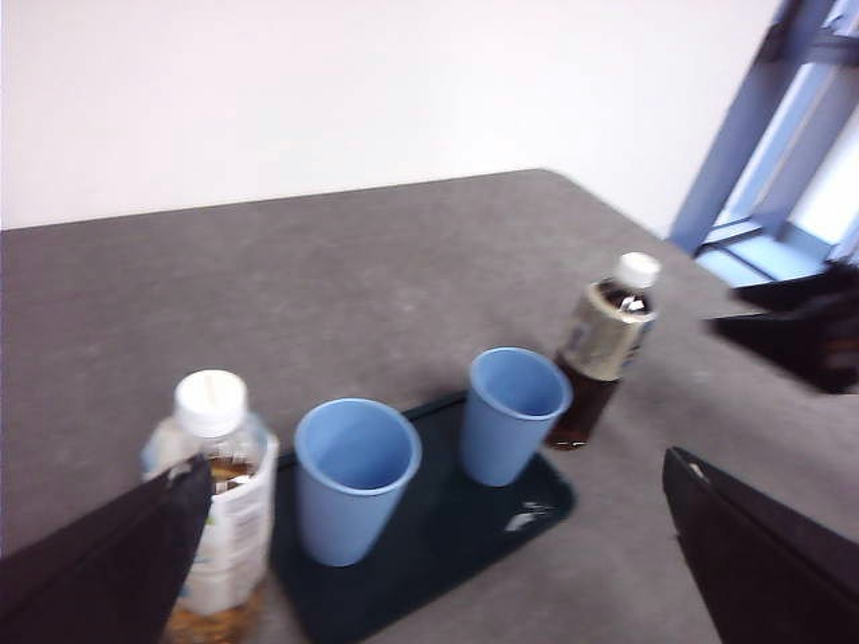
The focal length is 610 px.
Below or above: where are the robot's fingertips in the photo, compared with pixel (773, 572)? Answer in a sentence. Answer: In the photo, the robot's fingertips are above pixel (773, 572).
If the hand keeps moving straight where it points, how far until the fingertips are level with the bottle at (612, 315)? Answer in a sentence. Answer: The approach depth from the fingertips to the bottle at (612, 315) is about 38.0 cm.
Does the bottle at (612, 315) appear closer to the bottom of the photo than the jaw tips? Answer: No.
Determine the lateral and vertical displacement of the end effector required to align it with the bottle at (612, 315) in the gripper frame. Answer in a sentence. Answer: The in-plane displacement from the gripper axis to the bottle at (612, 315) amounts to 14.5 cm to the right and 10.4 cm down.
